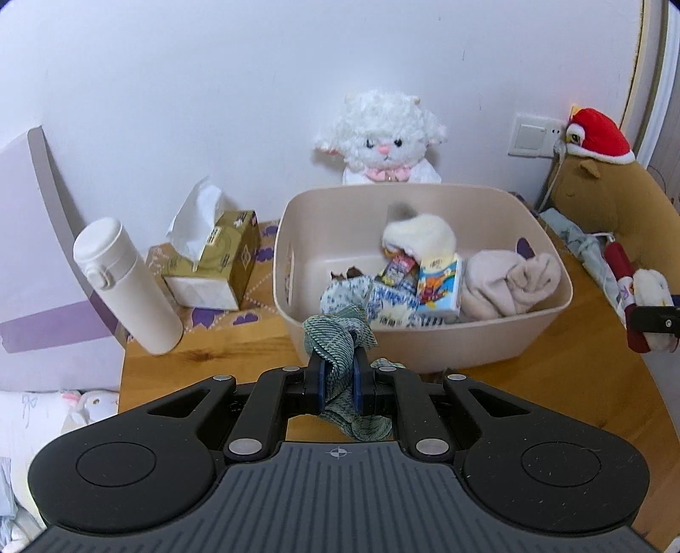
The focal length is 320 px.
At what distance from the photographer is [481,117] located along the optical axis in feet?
1.514

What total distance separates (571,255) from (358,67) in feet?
1.567

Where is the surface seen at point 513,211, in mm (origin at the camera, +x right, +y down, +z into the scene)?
(228, -87, 368)

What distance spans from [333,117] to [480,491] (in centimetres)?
46.6

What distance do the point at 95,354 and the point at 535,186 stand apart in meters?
1.010

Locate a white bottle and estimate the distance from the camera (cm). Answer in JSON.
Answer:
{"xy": [123, 285], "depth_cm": 26.2}

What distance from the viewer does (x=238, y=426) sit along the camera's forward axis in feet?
0.220

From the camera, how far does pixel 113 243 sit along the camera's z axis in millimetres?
238

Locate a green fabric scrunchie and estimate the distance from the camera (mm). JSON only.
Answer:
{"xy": [340, 340], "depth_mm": 132}

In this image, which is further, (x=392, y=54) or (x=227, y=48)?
(x=392, y=54)

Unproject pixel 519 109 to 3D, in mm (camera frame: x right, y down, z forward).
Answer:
(331, -310, 455)

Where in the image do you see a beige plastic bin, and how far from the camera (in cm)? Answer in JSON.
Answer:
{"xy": [425, 340], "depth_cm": 25.4}

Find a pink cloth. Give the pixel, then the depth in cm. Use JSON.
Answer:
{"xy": [510, 280], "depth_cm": 30.0}

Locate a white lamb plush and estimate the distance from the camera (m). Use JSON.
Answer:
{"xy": [383, 136], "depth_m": 0.353}

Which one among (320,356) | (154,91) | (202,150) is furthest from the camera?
(202,150)

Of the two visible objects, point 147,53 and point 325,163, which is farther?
point 325,163

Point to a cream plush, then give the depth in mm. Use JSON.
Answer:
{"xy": [420, 234], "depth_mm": 374}

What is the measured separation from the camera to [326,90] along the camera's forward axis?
38.8 centimetres

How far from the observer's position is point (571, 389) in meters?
0.302

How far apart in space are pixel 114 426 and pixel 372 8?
1.563 ft

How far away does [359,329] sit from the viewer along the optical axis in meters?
0.137

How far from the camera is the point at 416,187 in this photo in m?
0.381

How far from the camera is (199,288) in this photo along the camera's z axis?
0.369 metres
